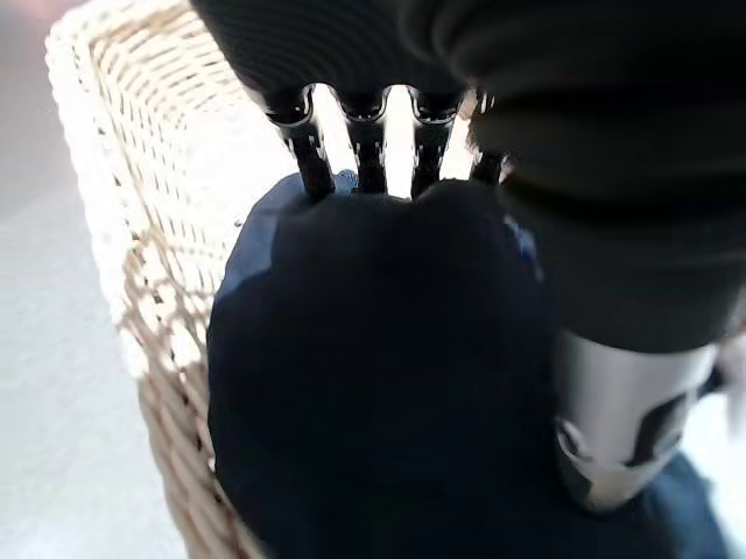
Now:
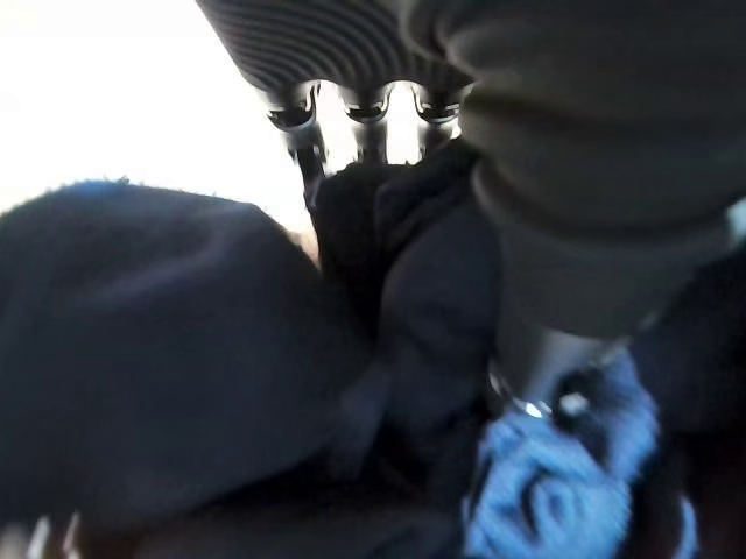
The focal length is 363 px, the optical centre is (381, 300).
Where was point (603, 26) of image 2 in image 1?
on the gripper
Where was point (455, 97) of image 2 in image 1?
on the gripper
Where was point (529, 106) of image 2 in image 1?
on the gripper
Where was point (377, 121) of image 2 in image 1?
on the gripper
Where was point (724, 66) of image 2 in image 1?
on the gripper
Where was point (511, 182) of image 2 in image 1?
on the gripper
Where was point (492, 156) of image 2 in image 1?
on the gripper
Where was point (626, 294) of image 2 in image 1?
on the gripper
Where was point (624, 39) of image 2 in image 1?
on the gripper
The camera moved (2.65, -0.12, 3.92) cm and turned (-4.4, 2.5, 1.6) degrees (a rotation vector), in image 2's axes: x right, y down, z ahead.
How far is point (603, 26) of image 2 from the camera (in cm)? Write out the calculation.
Match in image 1: it moves with the camera, so can't triangulate
Depth: about 3.9 cm
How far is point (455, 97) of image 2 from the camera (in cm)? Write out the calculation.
Match in image 1: it moves with the camera, so can't triangulate
Depth: about 10.7 cm
